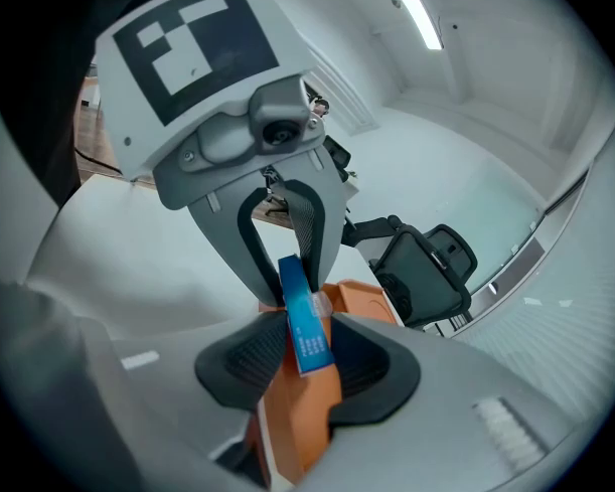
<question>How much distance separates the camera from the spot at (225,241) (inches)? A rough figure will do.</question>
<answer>4 in</answer>
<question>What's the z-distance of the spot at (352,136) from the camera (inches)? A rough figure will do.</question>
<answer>102 in</answer>
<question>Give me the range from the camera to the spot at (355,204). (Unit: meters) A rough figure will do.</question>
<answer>2.32 m</answer>
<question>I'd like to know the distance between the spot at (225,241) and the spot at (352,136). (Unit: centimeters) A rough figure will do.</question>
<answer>347 cm</answer>
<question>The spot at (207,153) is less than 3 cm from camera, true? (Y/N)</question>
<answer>N</answer>
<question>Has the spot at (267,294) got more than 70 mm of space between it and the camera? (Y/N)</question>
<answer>Y</answer>
